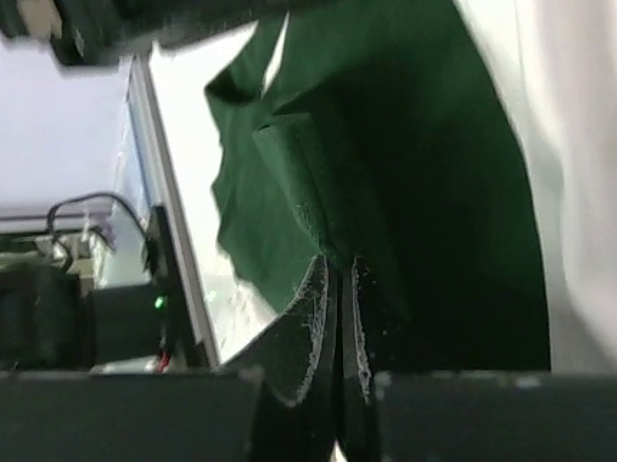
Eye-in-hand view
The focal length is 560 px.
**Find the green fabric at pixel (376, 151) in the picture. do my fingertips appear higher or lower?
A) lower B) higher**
A

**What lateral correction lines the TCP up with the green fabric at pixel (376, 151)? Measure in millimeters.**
Right by 11 mm.

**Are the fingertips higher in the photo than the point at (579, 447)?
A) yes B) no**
A

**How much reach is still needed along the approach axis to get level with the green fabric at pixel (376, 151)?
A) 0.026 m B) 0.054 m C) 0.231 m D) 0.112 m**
B

